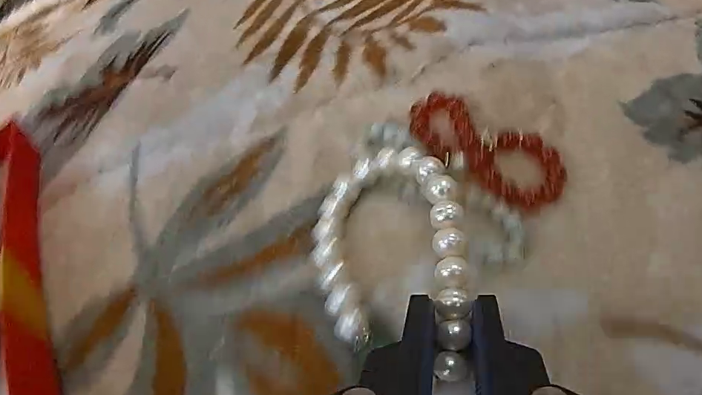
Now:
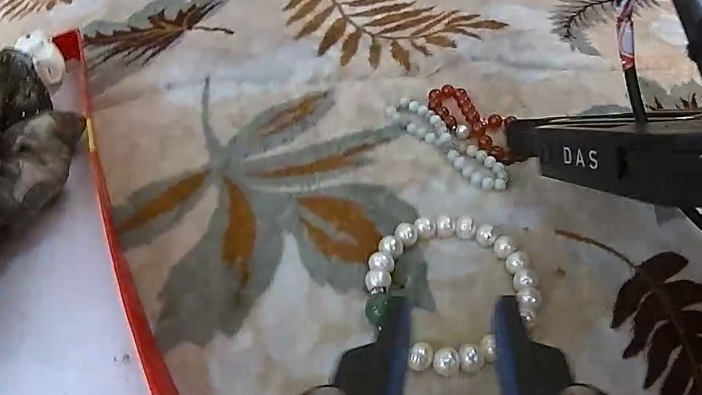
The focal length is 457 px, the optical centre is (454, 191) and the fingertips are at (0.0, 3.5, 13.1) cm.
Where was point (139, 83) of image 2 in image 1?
[76, 170]
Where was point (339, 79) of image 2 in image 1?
[292, 112]
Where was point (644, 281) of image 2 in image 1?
out of view
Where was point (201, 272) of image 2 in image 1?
out of view
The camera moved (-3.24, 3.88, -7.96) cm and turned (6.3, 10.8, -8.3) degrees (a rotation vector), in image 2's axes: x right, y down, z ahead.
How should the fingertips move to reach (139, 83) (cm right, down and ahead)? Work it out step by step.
In image 1: (76, 170)
Lens distortion: too large to triangulate
Depth: about 21.6 cm
Right of the camera: about -18.5 cm
Down from the camera: about -6.4 cm
From the fingertips = (right, down, depth) - fingertips = (-18.5, -6.4, 21.6) - (0.0, 3.5, 13.1) = (-18.5, -9.9, 8.5) cm
Would the fingertips close on that exact spot? no
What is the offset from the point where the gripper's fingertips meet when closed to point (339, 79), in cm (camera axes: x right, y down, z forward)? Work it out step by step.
In image 1: (292, 112)
Lens distortion: small
Corrected for the turn = (292, 112) rotated by (-6.3, -10.8, 8.3) degrees = (202, 128)
Disparity in x = 202 - 339 = -137 px
Pixels from centre = 202 - 454 = -252 px
Depth = (focal length * move right - pixels from centre * move ahead) / disparity = (457 * (-3.24) - (-252) * (-7.96)) / (-137) = (-1480.68 - 2005.92) / (-137) = -3486.6 / (-137) = 25.4 cm
Right of the camera: about -6.7 cm
Down from the camera: about -6.6 cm
From the fingertips = (right, down, depth) - fingertips = (-6.7, -6.6, 25.4) - (0.0, 3.5, 13.1) = (-6.7, -10.1, 12.3) cm
Would the fingertips close on that exact spot? no
